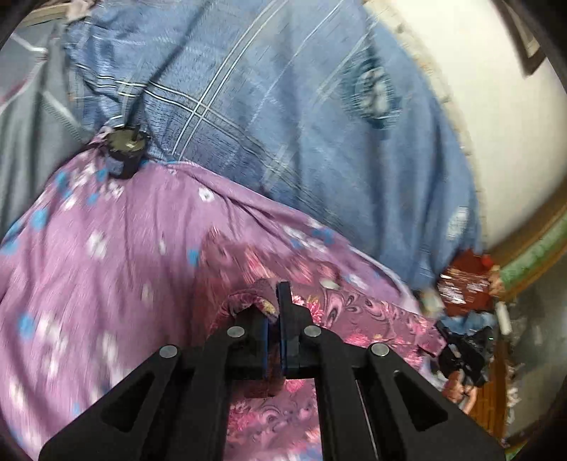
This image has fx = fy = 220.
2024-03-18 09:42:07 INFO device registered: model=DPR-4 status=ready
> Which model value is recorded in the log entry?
The model is DPR-4.
> When you look at this picture and think about how far things are from the camera, which would you say is nearer, the spot at <151, 100> or the spot at <283, 117>?
The spot at <151, 100>
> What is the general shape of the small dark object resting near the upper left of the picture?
It has a rounded, roughly cylindrical shape.
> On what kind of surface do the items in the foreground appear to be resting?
They appear to be resting on a soft surface covered with a purple patterned cloth.
> Is it the spot at <346, 234> or the spot at <128, 86> that's farther from the camera?
The spot at <346, 234>
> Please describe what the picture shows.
The picture shows a black two-fingered gripper at a piece of pink patterned fabric, with purple patterned cloth and a large blue denim-like fabric nearby.
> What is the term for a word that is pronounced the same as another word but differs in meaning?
Such a word is called a homophone.
